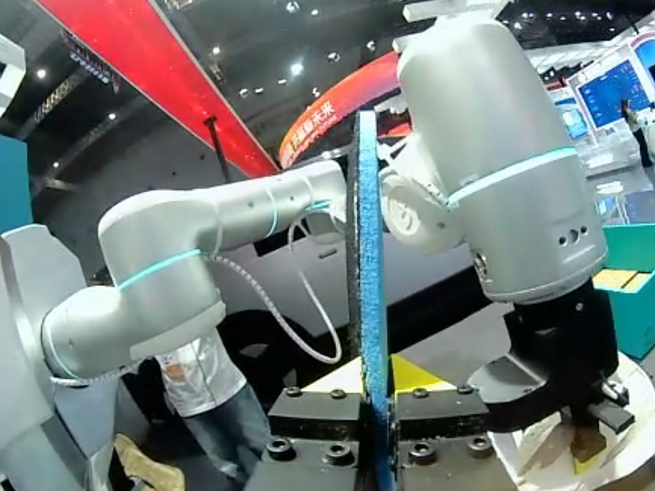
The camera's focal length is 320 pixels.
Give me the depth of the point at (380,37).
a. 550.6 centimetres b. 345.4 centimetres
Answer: a
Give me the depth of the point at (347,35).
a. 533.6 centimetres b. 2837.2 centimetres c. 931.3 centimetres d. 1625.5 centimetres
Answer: a
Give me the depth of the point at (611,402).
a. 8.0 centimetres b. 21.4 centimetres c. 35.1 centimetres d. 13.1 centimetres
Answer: d
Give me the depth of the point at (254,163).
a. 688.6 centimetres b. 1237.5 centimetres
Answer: a
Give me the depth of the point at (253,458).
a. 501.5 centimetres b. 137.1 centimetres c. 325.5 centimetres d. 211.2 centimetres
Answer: b
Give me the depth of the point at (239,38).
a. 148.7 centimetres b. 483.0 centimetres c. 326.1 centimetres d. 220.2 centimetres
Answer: b
